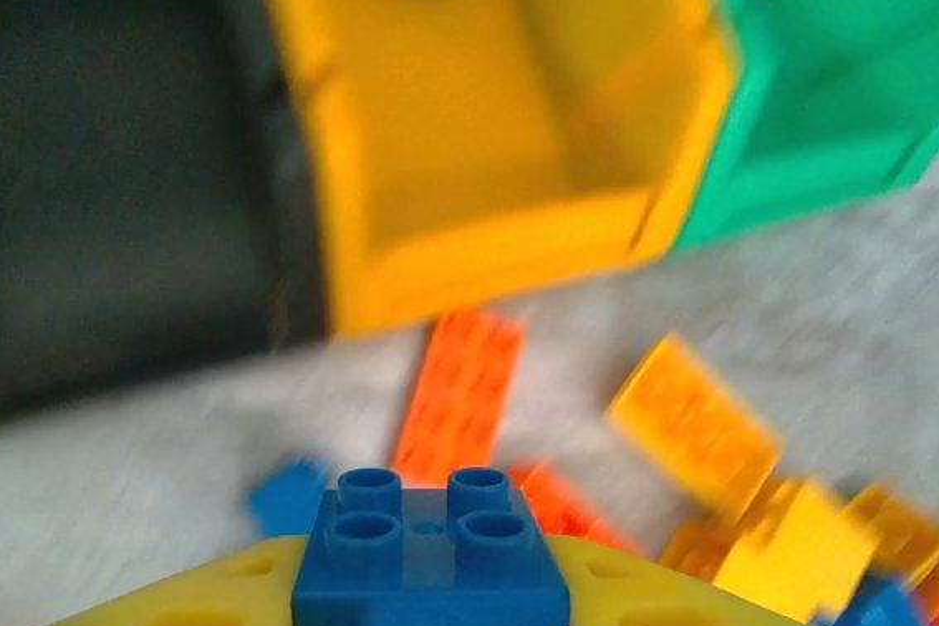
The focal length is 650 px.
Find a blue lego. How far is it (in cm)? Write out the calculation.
Location: (428, 588)
Edges: (292, 598), (568, 598)
Size in the image = 568 - 292 = 276 px
Actual size ≈ 2.7 cm
Distance from the camera = focal length * actual size / size in the image = 650 * 2.7 / 276 = 6.4 cm
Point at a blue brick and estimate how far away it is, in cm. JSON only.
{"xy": [880, 625], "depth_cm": 23.1}
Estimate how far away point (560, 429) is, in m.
0.240
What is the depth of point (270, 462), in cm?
21.2
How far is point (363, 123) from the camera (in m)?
0.230
